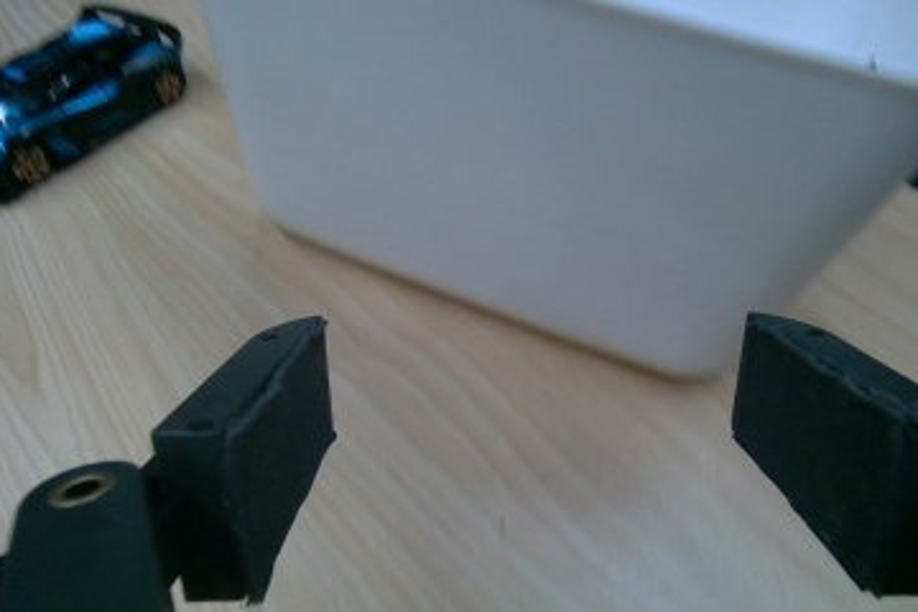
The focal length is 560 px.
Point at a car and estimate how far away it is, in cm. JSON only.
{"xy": [52, 98], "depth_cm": 27.7}
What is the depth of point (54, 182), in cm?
27.8
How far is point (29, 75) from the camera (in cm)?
27.6
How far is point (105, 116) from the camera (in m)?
0.293
